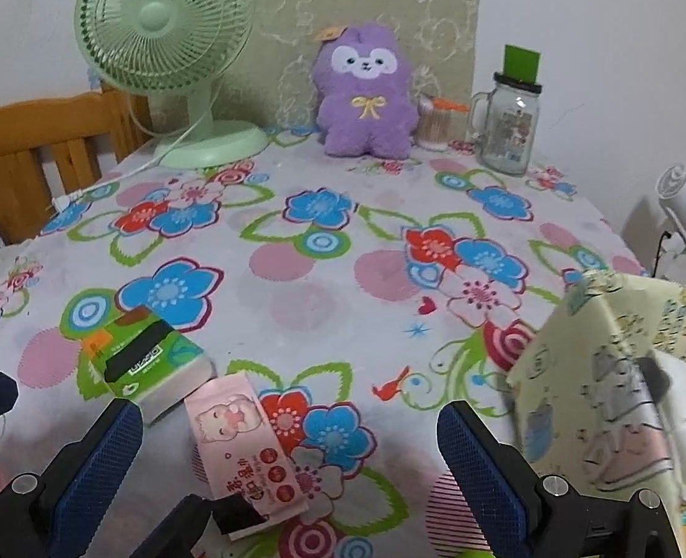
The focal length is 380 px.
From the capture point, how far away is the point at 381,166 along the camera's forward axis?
48.2 centimetres

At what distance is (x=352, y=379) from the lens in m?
0.22

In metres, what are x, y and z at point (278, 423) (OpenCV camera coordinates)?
(-0.034, 0.078, 0.194)

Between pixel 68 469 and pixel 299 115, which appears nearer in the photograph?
pixel 68 469

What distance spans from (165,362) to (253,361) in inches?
2.26

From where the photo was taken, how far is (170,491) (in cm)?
15.5

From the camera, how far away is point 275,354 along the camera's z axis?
23.2 cm

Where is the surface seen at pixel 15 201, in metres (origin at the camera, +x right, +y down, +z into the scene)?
(-0.743, -0.195, 0.629)

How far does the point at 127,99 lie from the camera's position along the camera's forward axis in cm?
52.2

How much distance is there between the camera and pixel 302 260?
1.017 feet

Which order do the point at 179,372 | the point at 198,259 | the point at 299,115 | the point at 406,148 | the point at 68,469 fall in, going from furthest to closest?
1. the point at 299,115
2. the point at 406,148
3. the point at 198,259
4. the point at 179,372
5. the point at 68,469

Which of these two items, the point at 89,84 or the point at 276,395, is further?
the point at 89,84

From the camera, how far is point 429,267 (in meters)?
0.31

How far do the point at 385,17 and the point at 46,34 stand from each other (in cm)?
62.1

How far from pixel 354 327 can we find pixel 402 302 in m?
0.04

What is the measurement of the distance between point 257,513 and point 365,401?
0.09m

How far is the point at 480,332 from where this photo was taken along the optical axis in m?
0.26

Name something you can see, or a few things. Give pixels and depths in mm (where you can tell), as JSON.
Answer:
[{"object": "pink wet-wipe pack", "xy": [245, 444], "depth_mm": 172}, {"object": "green tissue pack", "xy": [145, 363], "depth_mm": 185}, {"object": "purple plush toy", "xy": [367, 91], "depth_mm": 462}, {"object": "pale green fabric bin", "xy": [663, 400]}, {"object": "cotton-swab pot", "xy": [434, 122], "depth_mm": 523}, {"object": "glass jar", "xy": [509, 128]}]
